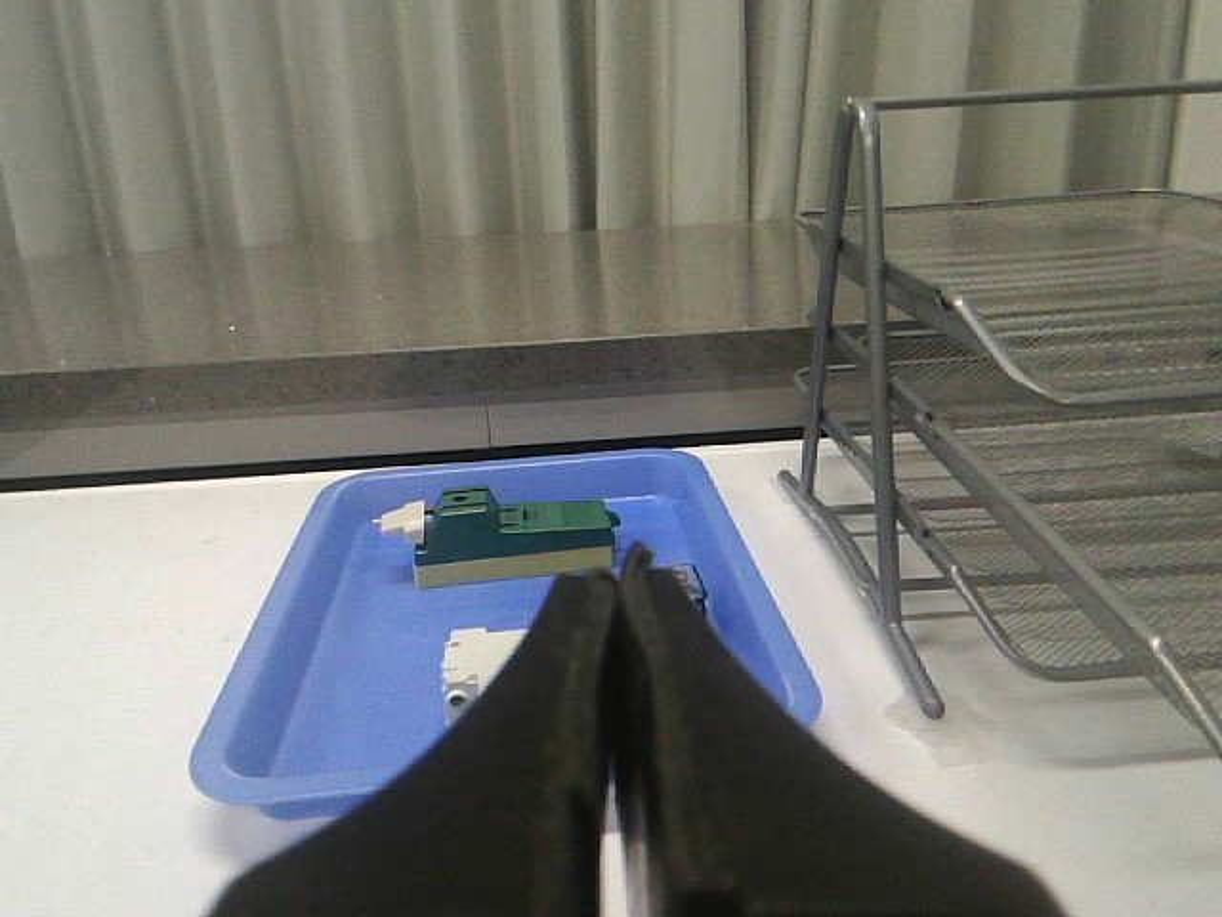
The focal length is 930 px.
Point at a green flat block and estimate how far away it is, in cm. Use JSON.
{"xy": [510, 537], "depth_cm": 55.0}
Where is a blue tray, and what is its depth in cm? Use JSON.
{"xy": [363, 648], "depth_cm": 49.5}
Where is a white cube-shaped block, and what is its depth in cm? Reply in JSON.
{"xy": [480, 660], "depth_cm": 41.7}
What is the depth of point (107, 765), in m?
0.425
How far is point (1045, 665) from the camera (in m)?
0.383
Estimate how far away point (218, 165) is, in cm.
115.6
